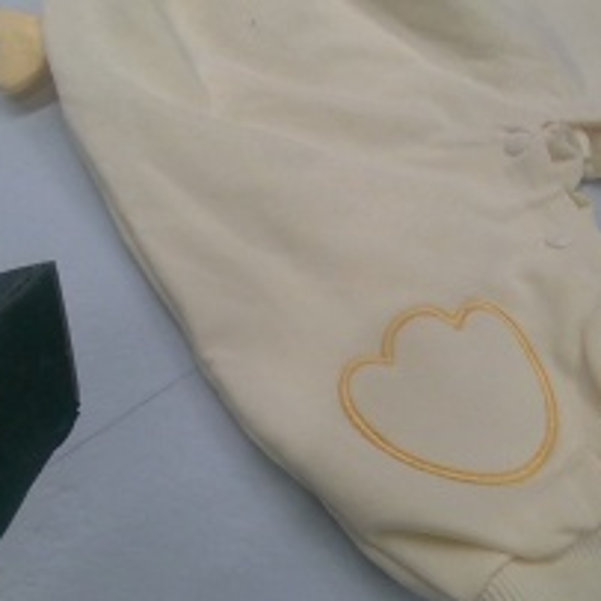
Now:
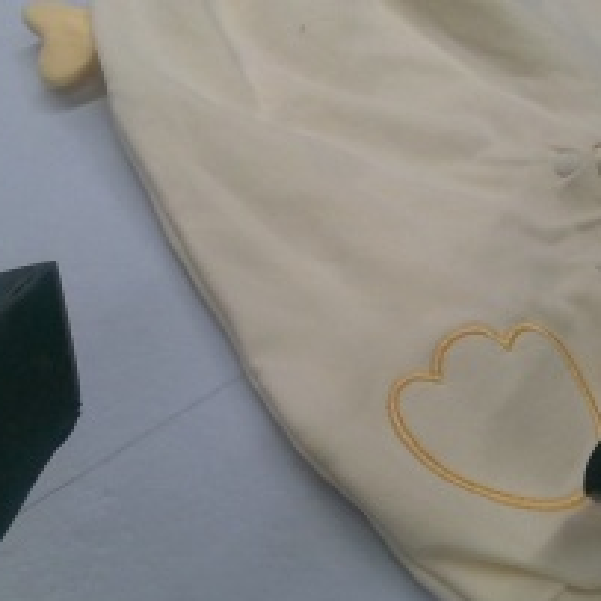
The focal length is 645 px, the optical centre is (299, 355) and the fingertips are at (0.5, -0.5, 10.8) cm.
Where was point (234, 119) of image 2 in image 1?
[185, 116]
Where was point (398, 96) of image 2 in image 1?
[350, 85]
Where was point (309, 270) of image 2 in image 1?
[260, 261]
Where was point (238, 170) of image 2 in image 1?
[188, 166]
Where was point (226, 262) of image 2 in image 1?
[179, 257]
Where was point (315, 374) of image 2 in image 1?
[266, 362]
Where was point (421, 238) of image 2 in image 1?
[372, 223]
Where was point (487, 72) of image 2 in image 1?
[439, 57]
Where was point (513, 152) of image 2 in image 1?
[464, 135]
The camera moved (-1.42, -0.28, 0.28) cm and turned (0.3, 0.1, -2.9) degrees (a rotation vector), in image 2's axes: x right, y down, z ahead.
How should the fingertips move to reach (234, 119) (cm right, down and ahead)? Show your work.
Match in image 1: (185, 116)
Lens distortion: small
Corrected for the turn = (185, 116) rotated by (-0.3, -0.1, 2.9) degrees = (196, 114)
Shift in x = 196 − 234 = -38 px
Pixels from centre = 196 − 299 = -103 px
Depth = (focal length × move right − pixels from centre × move ahead) ÷ shift = (645 × (-1.42) − (-103) × 0.28) ÷ (-38) = (-915.9 − (-28.84)) ÷ (-38) = -887.06 ÷ (-38) = 23.3 cm
Right of the camera = (x − centre x) × depth ÷ focal length = (234 − 299) × 23.3 ÷ 645 = -2.3 cm
Down from the camera = (y − centre y) × depth ÷ focal length = (119 − 355) × 23.3 ÷ 645 = -8.5 cm
From the fingertips = (right, down, depth) − fingertips = (-2.3, -8.5, 23.3) − (0.5, -0.5, 10.8) = (-2.8, -8.0, 12.5) cm
If I closed now, would that point be between the fingertips? no
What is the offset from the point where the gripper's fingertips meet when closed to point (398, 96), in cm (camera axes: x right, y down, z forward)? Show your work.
Match in image 1: (350, 85)
Lens distortion: small
Corrected for the turn = (350, 85) rotated by (-0.3, -0.1, 2.9) degrees = (362, 92)
Shift in x = 362 − 398 = -36 px
Pixels from centre = 362 − 299 = 63 px
Depth = (focal length × move right − pixels from centre × move ahead) ÷ shift = (645 × (-1.42) − 63 × 0.28) ÷ (-36) = (-915.9 − 17.64) ÷ (-36) = -933.54 ÷ (-36) = 25.9 cm
Right of the camera = (x − centre x) × depth ÷ focal length = (398 − 299) × 25.9 ÷ 645 = 4.0 cm
Down from the camera = (y − centre y) × depth ÷ focal length = (96 − 355) × 25.9 ÷ 645 = -10.4 cm
From the fingertips = (right, down, depth) − fingertips = (4.0, -10.4, 25.9) − (0.5, -0.5, 10.8) = (3.5, -9.9, 15.1) cm
If I closed now, would that point be between the fingertips? no
